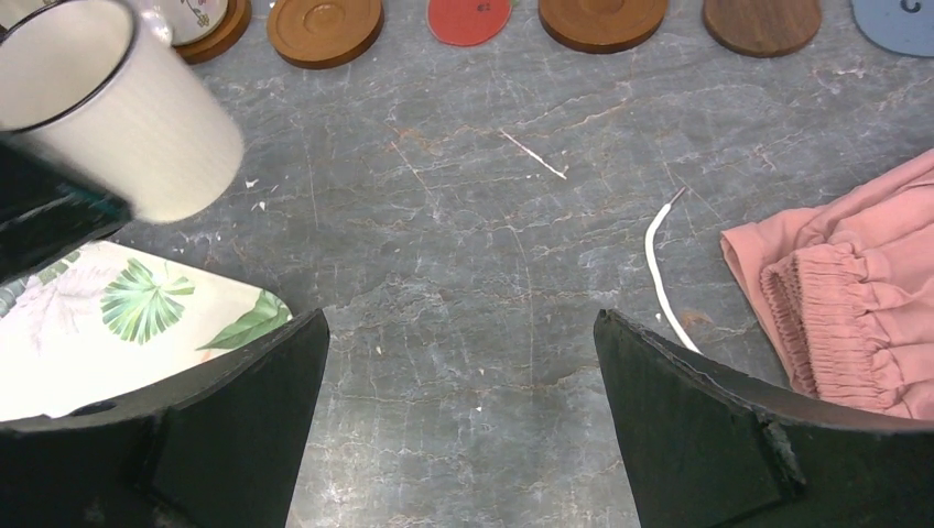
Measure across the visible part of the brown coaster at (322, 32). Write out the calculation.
Actual size ≈ 10.5 cm
Opposite edges: (268, 34), (378, 34)
Apparent size = 378 − 268 = 110 px
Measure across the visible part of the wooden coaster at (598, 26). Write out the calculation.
Actual size ≈ 9.4 cm
Opposite edges: (543, 26), (658, 26)
Apparent size = 658 − 543 = 115 px
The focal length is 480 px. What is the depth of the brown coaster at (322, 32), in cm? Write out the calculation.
Depth = focal length × actual size ÷ apparent size = 480 × 10.5 ÷ 110 = 45.8 cm
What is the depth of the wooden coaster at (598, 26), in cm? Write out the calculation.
Depth = focal length × actual size ÷ apparent size = 480 × 9.4 ÷ 115 = 39.2 cm
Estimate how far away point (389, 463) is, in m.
0.303
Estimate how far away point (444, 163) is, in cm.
37.8
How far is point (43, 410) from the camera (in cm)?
33.5
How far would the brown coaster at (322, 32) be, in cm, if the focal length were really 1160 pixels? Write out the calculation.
Depth = focal length × actual size ÷ apparent size = 1160 × 10.5 ÷ 110 = 110.7 cm
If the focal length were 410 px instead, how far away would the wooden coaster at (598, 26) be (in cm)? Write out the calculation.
Depth = focal length × actual size ÷ apparent size = 410 × 9.4 ÷ 115 = 33.5 cm
